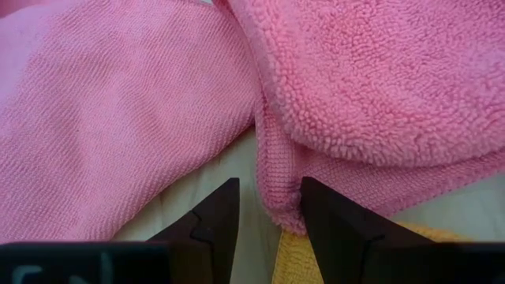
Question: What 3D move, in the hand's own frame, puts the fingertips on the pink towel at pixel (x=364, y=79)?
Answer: right by 1.4 inches, up by 1.7 inches, forward by 0.5 inches

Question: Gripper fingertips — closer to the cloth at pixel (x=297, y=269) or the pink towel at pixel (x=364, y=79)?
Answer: cloth

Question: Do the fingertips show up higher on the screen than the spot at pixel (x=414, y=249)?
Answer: yes

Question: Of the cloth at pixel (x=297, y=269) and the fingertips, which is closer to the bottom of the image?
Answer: the cloth at pixel (x=297, y=269)

